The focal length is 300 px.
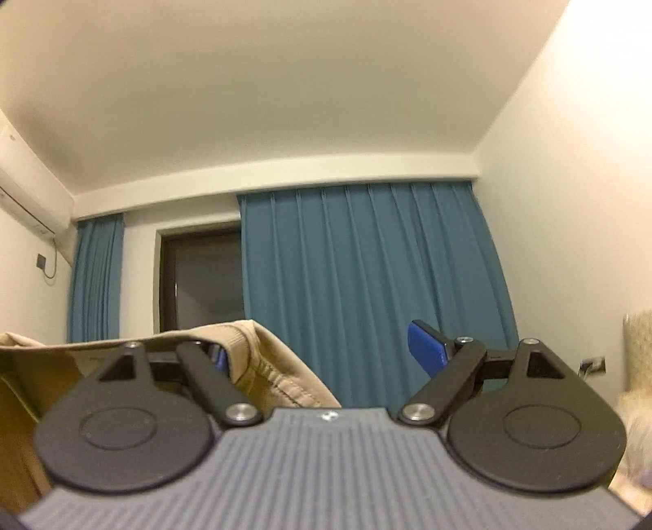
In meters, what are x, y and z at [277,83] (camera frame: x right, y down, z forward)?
(-0.281, -0.899, 1.400)

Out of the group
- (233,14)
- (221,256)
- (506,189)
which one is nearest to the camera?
(233,14)

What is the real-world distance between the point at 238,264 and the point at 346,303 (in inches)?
32.62

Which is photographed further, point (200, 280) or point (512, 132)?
point (200, 280)

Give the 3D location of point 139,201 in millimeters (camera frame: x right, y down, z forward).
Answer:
(-1314, -365, 1761)

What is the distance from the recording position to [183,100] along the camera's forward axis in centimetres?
134.1

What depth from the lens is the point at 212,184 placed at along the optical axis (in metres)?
1.860

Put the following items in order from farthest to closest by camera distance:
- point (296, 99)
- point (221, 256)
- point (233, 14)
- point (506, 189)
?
point (221, 256)
point (506, 189)
point (296, 99)
point (233, 14)

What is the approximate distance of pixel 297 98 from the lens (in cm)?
152.0

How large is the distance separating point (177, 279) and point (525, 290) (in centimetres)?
241.3

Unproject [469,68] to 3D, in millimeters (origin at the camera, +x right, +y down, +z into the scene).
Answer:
(799, -1078, 1384)

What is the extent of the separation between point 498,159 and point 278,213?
62.43 inches

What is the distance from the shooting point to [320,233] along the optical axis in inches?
78.02

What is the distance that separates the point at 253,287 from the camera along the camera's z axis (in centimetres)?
179.5

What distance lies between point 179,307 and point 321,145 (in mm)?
1494

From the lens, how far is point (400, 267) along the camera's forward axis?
1909 mm

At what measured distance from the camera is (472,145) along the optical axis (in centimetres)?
205.4

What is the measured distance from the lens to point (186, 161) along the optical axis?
177.1 cm

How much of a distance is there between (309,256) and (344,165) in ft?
2.183

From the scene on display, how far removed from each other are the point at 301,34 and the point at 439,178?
1.434 metres

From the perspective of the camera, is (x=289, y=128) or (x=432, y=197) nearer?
(x=289, y=128)

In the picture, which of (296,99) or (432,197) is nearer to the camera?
(296,99)

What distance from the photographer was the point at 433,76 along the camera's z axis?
4.744 feet
